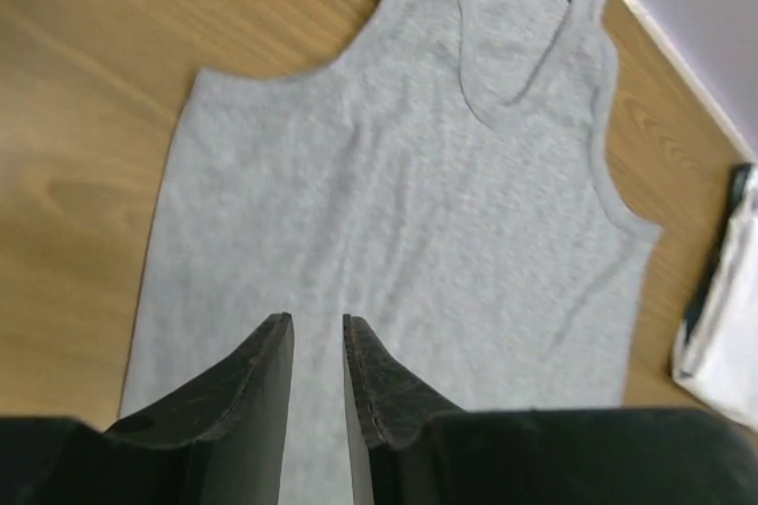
the grey cloth seen at (417, 186) ahead of fingertips along the approach axis: 15.5 cm.
lateral correction for the grey cloth seen at (417, 186): Right: 5.5 cm.
